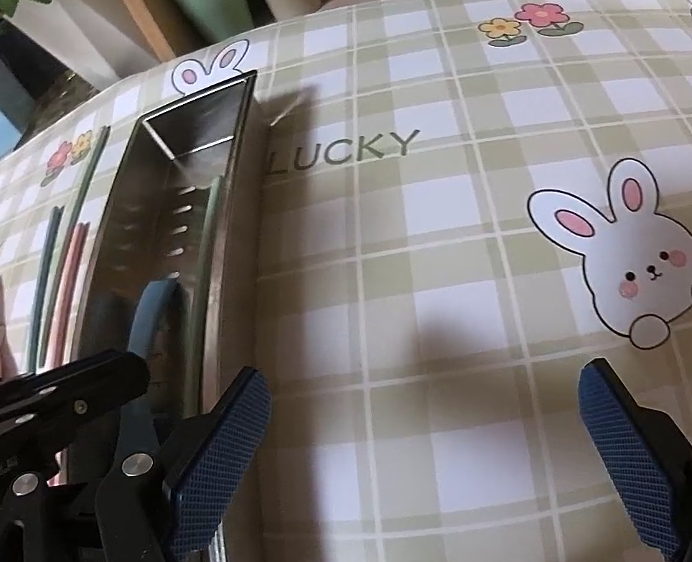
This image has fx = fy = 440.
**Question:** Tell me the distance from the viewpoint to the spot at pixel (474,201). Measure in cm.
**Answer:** About 20.6 cm.

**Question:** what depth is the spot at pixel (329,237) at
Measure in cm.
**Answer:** About 22.0 cm.

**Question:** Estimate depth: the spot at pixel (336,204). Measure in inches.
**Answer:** About 9.0 in.

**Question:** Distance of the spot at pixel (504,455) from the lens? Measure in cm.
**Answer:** About 15.0 cm.

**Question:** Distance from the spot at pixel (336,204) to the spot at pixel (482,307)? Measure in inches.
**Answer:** About 3.7 in.

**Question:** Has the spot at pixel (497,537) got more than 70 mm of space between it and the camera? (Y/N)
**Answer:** Y.

